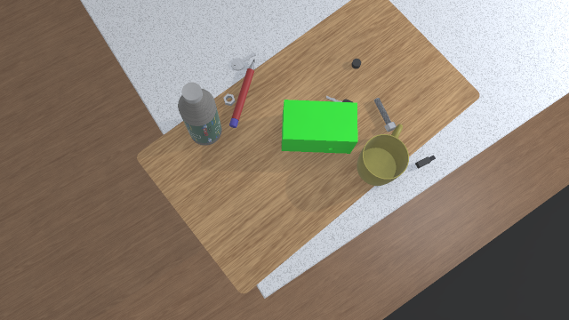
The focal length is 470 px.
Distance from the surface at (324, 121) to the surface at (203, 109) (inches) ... 8.5 inches
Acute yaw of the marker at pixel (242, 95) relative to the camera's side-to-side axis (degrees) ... 75°
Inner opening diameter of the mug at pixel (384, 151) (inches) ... 3.1 inches
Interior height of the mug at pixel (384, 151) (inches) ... 2.6 inches
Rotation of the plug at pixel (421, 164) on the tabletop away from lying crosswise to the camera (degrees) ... 26°
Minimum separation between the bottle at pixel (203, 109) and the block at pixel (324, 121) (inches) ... 4.5 inches
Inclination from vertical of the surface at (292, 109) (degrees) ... 90°
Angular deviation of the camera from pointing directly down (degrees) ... 16°
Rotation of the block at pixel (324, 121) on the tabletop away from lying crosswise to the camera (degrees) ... 2°
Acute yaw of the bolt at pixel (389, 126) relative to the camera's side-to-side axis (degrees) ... 67°
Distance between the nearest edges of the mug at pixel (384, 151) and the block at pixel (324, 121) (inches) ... 0.6 inches
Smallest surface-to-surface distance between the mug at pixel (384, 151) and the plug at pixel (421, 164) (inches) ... 1.4 inches
